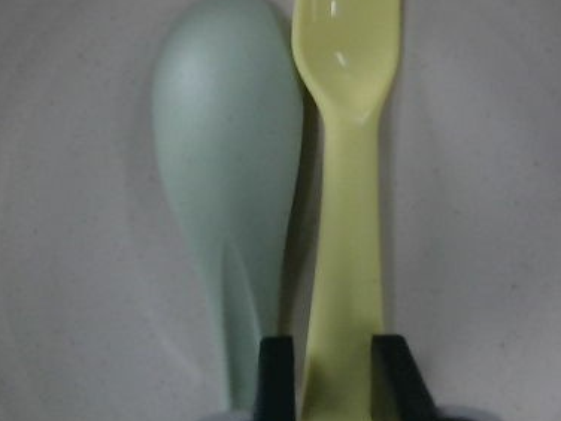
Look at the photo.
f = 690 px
left/right shift for the round off-white shallow plate @ (545, 218): right 1.9 inches
range to the pale grey-green spoon @ (226, 147) from gripper tips: 2.4 inches
horizontal and vertical fingertip correction for the small pale-yellow plastic fork @ (346, 70): right 0.1 inches, up 2.8 inches
TCP approach offset of the small pale-yellow plastic fork @ (346, 70): 0.3 inches
the round off-white shallow plate @ (545, 218) vertical alignment error from the gripper's centerline, hand camera: up 1.5 inches
